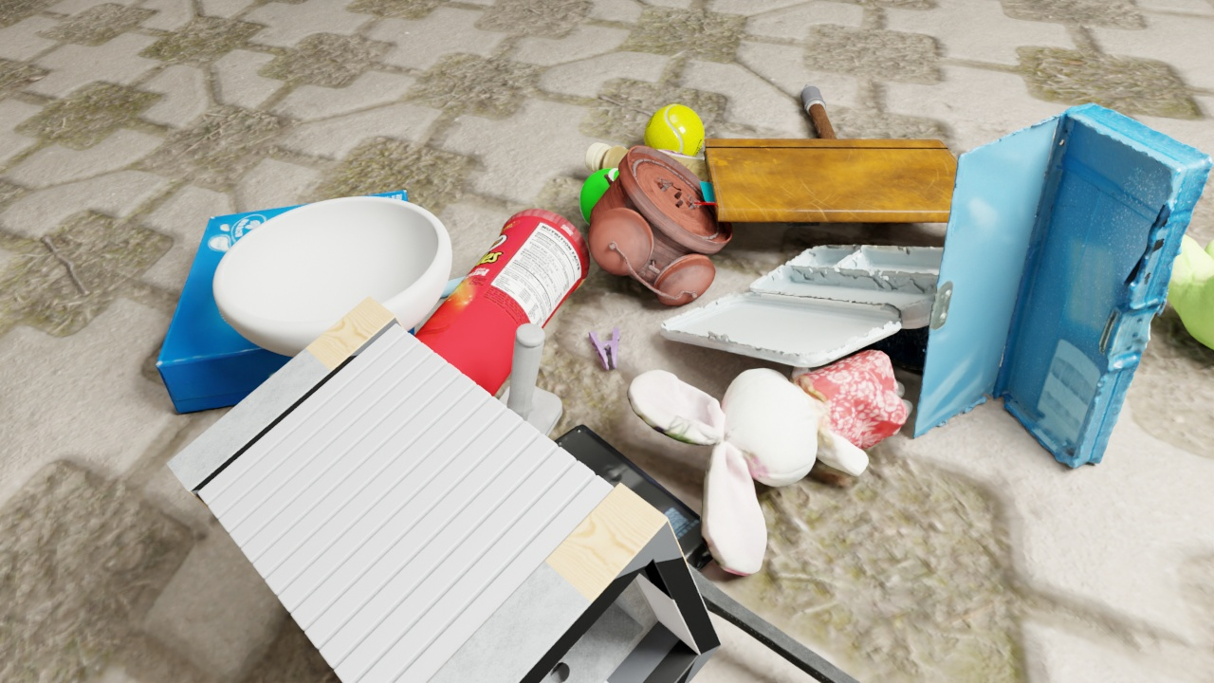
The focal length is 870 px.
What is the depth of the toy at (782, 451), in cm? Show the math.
Opposite edges: (630, 405), (908, 405)
Actual span parallel to the image plane ≈ 18.9 cm
Span in pixels = 908 − 630 = 278 px
Distance from the camera = focal length × actual span / span in pixels = 870 × 18.9 / 278 = 59.1 cm
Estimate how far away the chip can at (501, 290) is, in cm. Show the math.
Opposite edges: (565, 219), (453, 365)
Actual span parallel to the image plane ≈ 15.0 cm
Span in pixels = √((565 − 453)² + (365 − 219)²) = 184 px
Distance from the camera = focal length × actual span / span in pixels = 870 × 15.0 / 184 = 70.9 cm
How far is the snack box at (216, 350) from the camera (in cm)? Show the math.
Opposite edges: (234, 213), (216, 409)
Actual span parallel to the image plane ≈ 17.8 cm
Span in pixels = √((234 − 216)² + (409 − 213)²) = 197 px
Distance from the camera = focal length × actual span / span in pixels = 870 × 17.8 / 197 = 78.6 cm
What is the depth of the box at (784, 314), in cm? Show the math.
Opposite edges: (689, 344), (942, 248)
Actual span parallel to the image plane ≈ 20.7 cm
Span in pixels = √((942 − 689)² + (344 − 248)²) = 271 px
Distance from the camera = focal length × actual span / span in pixels = 870 × 20.7 / 271 = 66.5 cm
